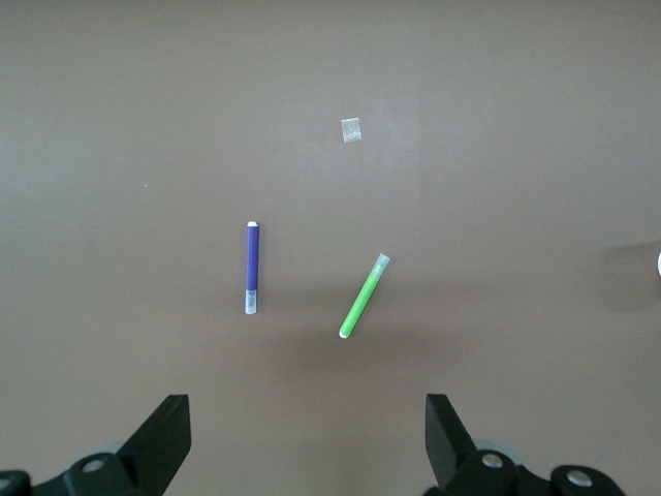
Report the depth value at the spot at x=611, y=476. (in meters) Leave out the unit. 0.581
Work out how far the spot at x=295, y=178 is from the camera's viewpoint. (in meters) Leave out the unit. 0.556
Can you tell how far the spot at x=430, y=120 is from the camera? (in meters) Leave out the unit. 0.531
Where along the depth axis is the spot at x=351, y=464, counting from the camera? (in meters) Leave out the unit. 0.609
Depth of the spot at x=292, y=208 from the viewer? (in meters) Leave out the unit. 0.562
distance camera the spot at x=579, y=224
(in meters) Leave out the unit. 0.535
